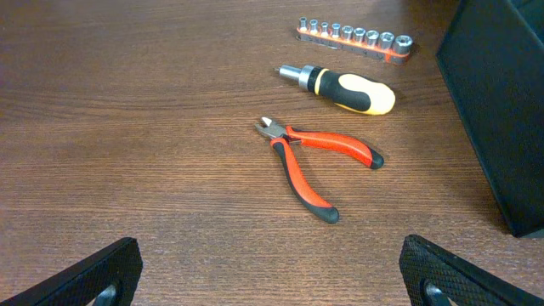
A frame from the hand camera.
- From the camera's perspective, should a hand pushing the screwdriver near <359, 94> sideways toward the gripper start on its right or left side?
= right
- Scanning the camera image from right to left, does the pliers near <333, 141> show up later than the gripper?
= no
